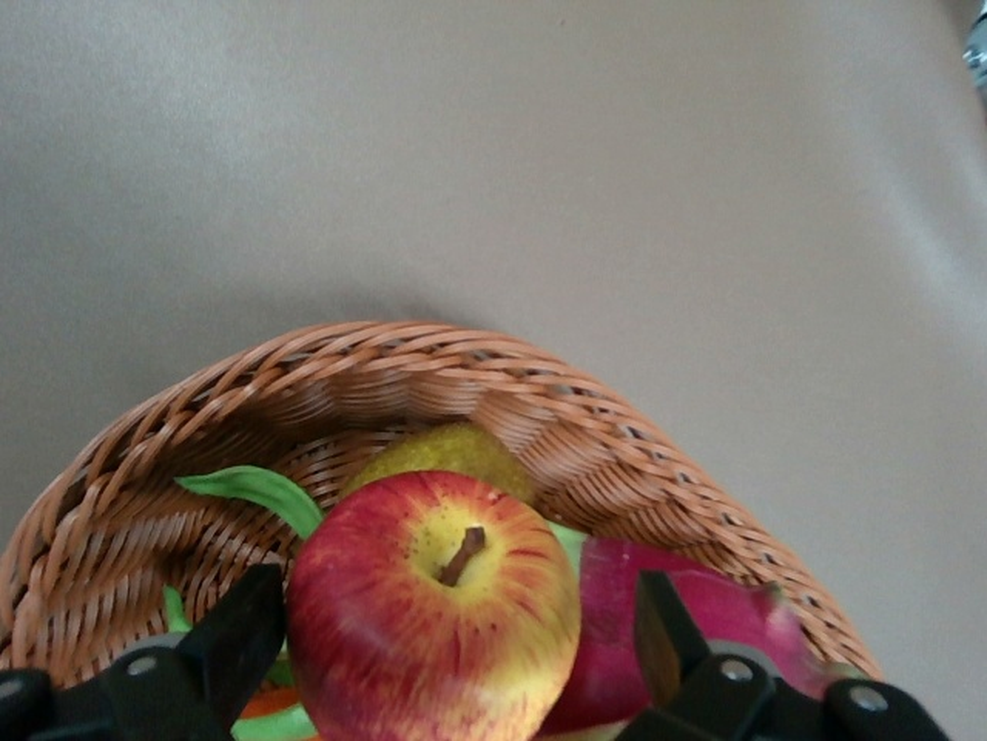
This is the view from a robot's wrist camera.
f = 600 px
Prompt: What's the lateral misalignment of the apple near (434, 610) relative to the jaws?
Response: 4 mm to the left

